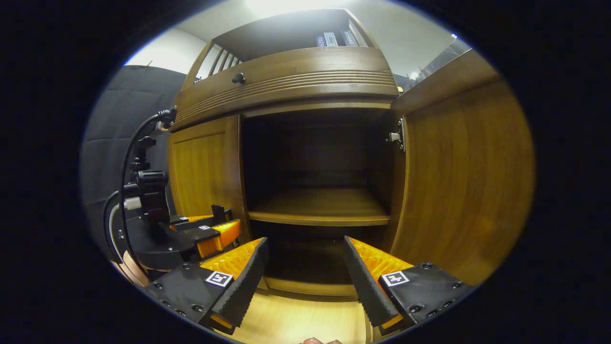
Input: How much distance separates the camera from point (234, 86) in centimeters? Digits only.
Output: 23.7
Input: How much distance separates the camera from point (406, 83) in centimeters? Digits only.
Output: 79.1
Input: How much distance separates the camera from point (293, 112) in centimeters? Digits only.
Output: 25.2
